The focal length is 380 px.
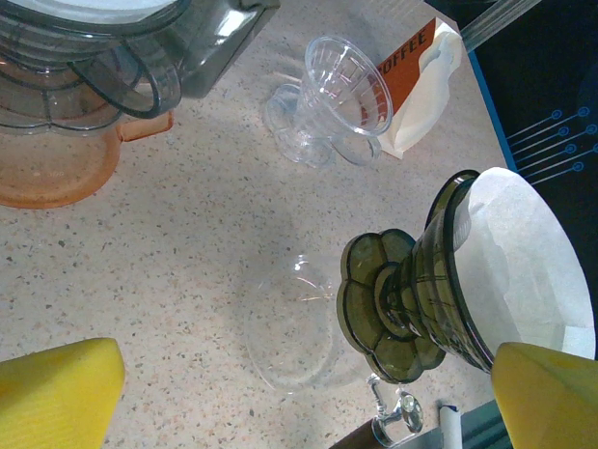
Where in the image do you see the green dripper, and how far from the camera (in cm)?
(407, 301), 19.7 cm

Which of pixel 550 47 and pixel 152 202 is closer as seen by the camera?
pixel 152 202

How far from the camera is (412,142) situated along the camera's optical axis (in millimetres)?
490

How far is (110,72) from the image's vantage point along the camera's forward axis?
16.7 cm

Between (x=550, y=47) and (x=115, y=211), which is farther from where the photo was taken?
(x=550, y=47)

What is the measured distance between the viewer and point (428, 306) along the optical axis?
0.174m

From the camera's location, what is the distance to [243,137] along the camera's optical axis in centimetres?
35.7

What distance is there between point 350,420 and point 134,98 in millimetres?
298

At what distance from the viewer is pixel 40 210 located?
23.9cm

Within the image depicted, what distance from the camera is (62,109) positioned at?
0.177 meters

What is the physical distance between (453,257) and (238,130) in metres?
0.258

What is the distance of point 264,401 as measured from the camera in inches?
11.17

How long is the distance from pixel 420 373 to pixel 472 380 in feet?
0.871

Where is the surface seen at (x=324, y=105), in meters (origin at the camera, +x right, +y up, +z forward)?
(0.022, 0.100, 0.315)

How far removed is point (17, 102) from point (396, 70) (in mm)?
423

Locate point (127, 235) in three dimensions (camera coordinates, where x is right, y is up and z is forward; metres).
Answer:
(-0.121, -0.007, 0.265)

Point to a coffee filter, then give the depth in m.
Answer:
[523,243], 0.191 m

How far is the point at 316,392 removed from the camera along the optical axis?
1.024ft

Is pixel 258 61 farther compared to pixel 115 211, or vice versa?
pixel 258 61
